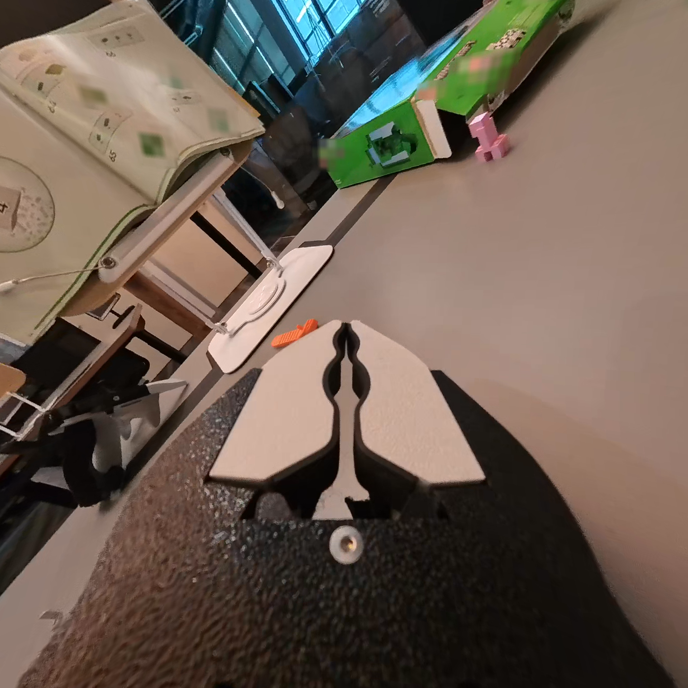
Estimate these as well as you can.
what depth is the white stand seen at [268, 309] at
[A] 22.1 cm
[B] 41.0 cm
[B] 41.0 cm
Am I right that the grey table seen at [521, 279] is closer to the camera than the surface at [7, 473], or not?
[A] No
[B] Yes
[B] Yes
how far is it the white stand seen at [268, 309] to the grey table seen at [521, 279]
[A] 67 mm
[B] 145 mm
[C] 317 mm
[C] 317 mm
